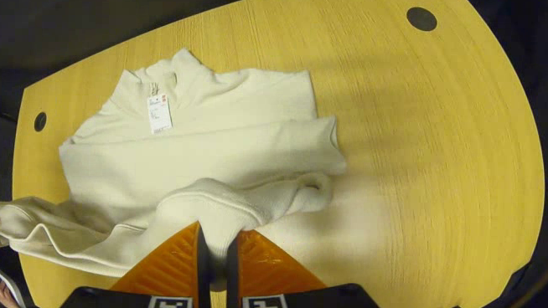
From the look of it, the spot at 433,161 is 33.6 cm from the camera.
From the look of it, the spot at 110,48 is 47.2 cm from the camera.
From the look of it, the spot at 160,275 is 9.3 cm from the camera.
From the look of it, the spot at 378,211 is 33.9 cm from the camera.
From the look of it, the spot at 119,70 is 44.9 cm from the camera.
From the look of it, the spot at 365,154 is 35.7 cm from the camera.
